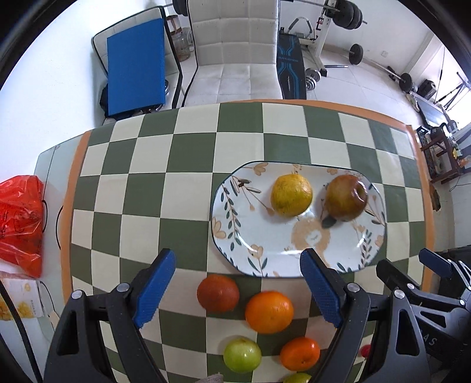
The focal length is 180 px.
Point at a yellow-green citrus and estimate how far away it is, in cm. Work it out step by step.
Position in the image: (291, 195)
Edges: (279, 176), (301, 213)
Apparent size = sqrt((301 - 279)**2 + (213 - 176)**2) = 43 px
True size ~ 5.3 cm
Depth = focal length * true size / apparent size = 180 * 5.3 / 43 = 22.2 cm
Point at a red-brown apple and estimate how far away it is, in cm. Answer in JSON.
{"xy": [346, 196], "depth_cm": 19.5}
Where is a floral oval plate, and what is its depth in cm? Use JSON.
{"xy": [265, 250], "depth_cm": 23.8}
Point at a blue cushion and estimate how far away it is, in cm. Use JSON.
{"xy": [135, 65], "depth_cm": 51.9}
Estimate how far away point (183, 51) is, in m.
1.298
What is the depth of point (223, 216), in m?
0.240
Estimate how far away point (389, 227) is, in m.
0.241
